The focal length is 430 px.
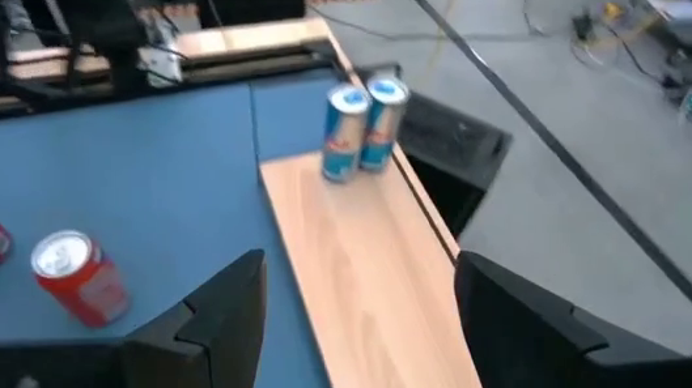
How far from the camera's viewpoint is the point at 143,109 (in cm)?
71.3

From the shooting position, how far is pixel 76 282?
1.331ft

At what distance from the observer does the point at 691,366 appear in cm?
4.8

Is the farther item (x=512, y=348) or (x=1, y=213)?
(x=1, y=213)

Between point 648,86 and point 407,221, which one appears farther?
point 648,86

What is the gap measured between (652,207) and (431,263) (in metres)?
1.806

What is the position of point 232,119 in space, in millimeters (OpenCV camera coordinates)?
(-196, -128, 722)

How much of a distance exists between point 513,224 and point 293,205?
138.2 centimetres

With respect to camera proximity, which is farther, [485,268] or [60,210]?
[60,210]

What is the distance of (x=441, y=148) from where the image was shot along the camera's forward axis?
113.5 centimetres

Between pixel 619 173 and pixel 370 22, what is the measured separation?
5.075 feet

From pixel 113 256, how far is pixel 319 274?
0.896 ft

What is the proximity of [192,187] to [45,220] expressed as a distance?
7.87 inches

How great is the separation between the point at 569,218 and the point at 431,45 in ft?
4.127

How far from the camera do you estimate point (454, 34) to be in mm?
2569

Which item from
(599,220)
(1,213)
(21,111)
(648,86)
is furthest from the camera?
(648,86)

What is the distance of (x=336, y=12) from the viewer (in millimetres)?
2559

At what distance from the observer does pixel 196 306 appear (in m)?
0.070

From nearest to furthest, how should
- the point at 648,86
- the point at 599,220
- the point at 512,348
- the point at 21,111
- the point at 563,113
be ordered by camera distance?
the point at 512,348 < the point at 21,111 < the point at 599,220 < the point at 563,113 < the point at 648,86

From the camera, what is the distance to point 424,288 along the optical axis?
0.521m

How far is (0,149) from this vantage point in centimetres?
62.4

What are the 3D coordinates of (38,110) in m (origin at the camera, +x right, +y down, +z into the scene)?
(-0.512, -0.139, 0.680)

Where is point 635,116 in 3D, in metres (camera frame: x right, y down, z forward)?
(1.513, -0.404, 2.264)
